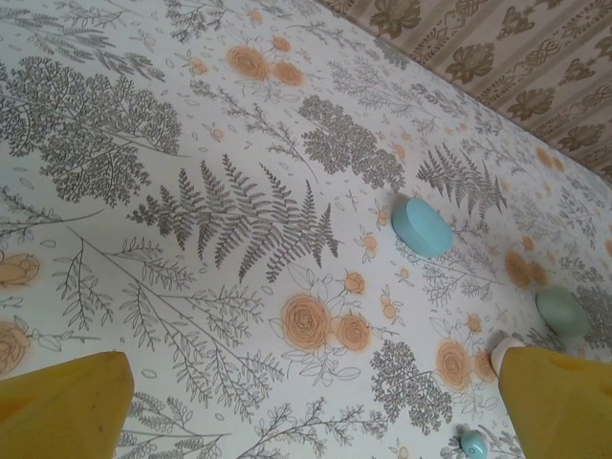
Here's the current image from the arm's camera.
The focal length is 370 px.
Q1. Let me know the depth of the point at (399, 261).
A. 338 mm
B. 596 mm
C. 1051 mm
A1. A.

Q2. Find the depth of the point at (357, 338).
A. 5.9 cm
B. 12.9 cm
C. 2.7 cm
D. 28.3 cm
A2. D.

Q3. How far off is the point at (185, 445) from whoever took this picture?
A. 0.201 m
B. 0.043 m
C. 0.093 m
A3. A.

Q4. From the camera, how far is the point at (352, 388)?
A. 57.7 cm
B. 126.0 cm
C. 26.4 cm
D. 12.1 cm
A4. C.

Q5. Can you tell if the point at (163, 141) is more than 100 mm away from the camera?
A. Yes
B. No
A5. A.

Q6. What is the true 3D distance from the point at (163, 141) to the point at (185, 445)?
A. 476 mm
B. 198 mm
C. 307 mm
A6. B.

